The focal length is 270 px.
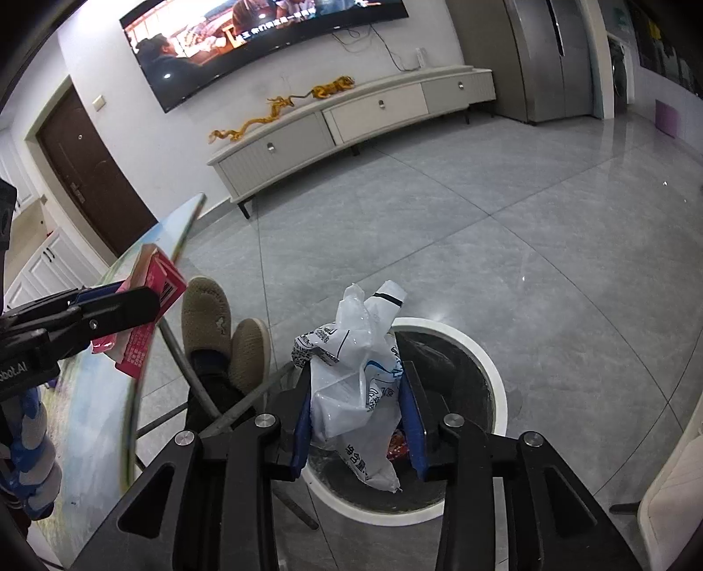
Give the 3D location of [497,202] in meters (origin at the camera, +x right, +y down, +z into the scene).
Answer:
(0.493, -0.342, 0.821)

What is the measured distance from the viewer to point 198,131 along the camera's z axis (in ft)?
3.83

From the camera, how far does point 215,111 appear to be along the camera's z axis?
3.679 ft

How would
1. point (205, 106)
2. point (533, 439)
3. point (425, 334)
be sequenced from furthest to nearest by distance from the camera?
point (205, 106) > point (425, 334) > point (533, 439)

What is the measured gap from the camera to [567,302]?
520 millimetres

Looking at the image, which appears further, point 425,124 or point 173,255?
point 425,124

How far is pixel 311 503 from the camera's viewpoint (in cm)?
43.8

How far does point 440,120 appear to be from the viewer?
1.52 m

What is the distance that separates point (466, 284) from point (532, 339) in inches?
8.89

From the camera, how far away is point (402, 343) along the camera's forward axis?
0.35m

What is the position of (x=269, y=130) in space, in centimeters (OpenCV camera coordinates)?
(-43.4, -84.1, 111.0)

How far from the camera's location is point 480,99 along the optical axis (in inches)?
50.02

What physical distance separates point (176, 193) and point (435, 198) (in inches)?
60.97

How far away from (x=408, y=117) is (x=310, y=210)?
32.48 inches

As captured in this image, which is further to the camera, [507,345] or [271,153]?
[271,153]

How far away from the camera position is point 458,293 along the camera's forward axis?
0.65 meters

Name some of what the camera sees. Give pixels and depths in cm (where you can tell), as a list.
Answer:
- TV [263, 39]
- round bin [493, 378]: 25.3 cm
- white bag [351, 365]: 10.2 cm

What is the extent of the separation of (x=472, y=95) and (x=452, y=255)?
4.429 feet
